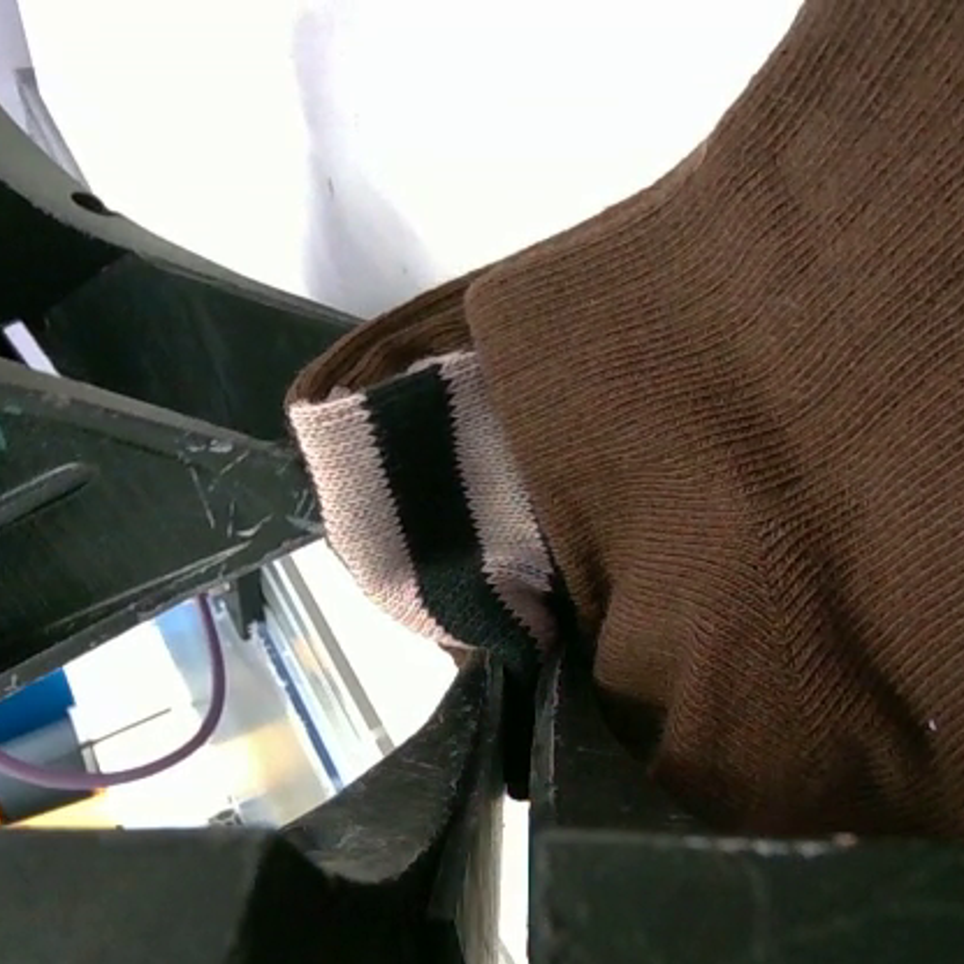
If the striped cuff had been mistakenly moved to exactly where the dark brown fabric sock at pixel (893, 415) is, which way would it need to go back in the image, left or right? Answer in JSON.

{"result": "left"}

If the camera may only move in a straight line, which of the striped cuff or the dark brown fabric sock at pixel (893, 415) is the shorter trip to bump? Answer in JSON.

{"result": "the dark brown fabric sock"}

Which fits the blank to make this true, farther from or closer to: 'the dark brown fabric sock at pixel (893, 415) is ___ the camera than the striped cuff'? Answer in JSON.

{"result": "closer to"}

A person stands in front of the camera, facing it. Which of their hands, left or right, is nearer to the dark brown fabric sock at pixel (893, 415)? Answer in JSON.

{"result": "left"}

